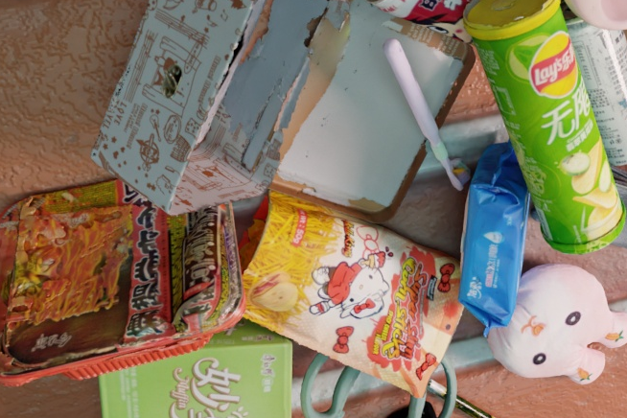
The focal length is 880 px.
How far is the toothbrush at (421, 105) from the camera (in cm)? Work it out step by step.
Opposite edges: (386, 41), (463, 187)
Real size parallel to the image plane: about 13.1 cm
Size in pixels = sqrt((463 - 386)^2 + (187 - 41)^2) = 165 px
Distance = focal length * real size / size in pixels = 880 * 13.1 / 165 = 69.9 cm
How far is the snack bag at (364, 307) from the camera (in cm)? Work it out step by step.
Opposite edges: (241, 240), (453, 332)
Real size parallel to the image plane: about 19.9 cm
Size in pixels = sqrt((453 - 241)^2 + (332 - 240)^2) = 231 px
Distance = focal length * real size / size in pixels = 880 * 19.9 / 231 = 75.8 cm
